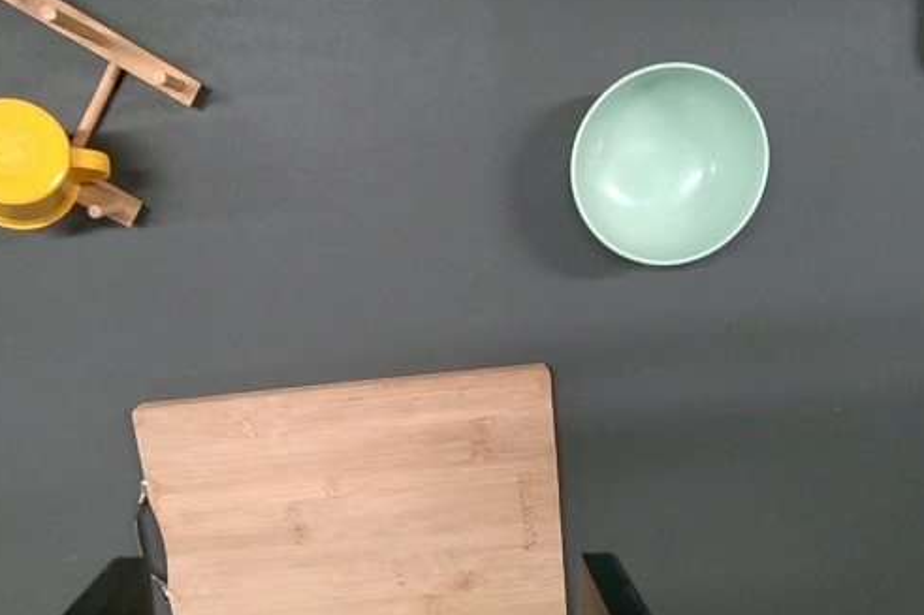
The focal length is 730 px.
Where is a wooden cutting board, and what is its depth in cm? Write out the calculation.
Pixel: (373, 516)
Endpoints: (164, 538), (557, 500)
Size in the image = sqrt((557 - 164)**2 + (538 - 500)**2) = 395 px
Actual size ~ 32.3 cm
Depth = focal length * actual size / size in the image = 730 * 32.3 / 395 = 59.7 cm
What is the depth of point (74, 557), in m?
0.616
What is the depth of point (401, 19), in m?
0.527
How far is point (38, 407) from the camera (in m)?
0.589
